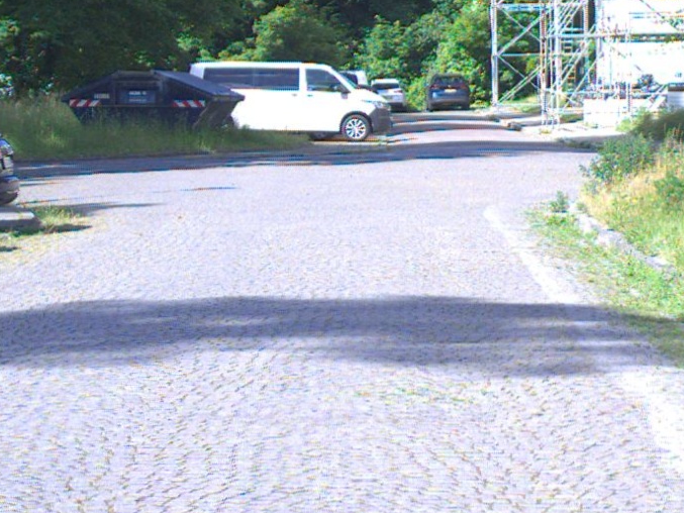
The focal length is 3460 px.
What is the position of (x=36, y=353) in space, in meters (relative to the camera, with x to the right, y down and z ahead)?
(-1.71, 0.54, 19.55)

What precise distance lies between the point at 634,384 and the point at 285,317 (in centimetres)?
493

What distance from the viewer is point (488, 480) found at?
1328 centimetres

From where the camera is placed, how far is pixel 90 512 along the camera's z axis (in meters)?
12.2

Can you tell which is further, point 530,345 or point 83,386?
point 530,345

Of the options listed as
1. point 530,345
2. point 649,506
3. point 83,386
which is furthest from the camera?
point 530,345

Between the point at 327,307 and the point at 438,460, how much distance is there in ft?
29.9

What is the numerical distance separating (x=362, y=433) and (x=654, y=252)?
1579 cm

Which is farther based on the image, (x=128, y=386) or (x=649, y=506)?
(x=128, y=386)

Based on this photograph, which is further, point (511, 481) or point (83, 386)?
point (83, 386)

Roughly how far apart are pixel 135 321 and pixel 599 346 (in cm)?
355

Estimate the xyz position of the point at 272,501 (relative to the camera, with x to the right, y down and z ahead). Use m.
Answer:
(-0.25, 0.88, 12.58)

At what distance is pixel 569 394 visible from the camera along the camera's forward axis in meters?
16.8

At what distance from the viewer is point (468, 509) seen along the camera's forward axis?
12.4m

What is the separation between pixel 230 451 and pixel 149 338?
20.5 feet

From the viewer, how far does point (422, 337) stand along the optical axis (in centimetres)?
2017

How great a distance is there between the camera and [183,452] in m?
14.1

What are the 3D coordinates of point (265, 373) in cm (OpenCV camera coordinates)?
(-39, 60, 1797)

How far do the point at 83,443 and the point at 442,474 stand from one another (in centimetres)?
195

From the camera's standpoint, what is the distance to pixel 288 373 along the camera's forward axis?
17958 mm

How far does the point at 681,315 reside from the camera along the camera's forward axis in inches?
922

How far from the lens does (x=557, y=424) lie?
15229 millimetres

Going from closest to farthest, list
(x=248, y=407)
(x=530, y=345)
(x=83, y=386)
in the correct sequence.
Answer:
(x=248, y=407)
(x=83, y=386)
(x=530, y=345)
